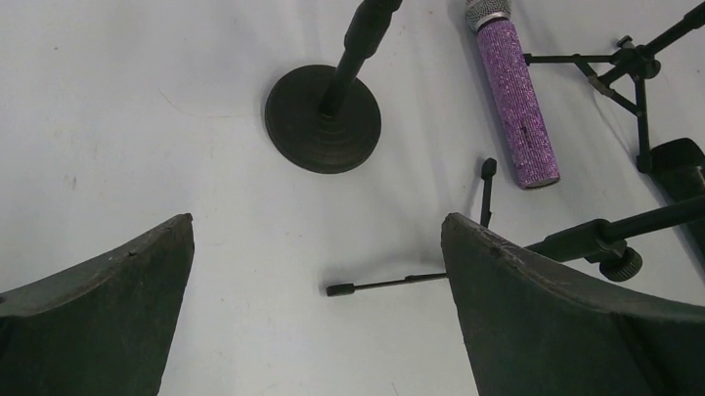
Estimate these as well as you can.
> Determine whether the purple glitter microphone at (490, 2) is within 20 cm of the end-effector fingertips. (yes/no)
no
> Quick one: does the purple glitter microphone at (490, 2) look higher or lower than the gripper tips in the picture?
higher
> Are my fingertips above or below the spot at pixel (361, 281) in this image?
above
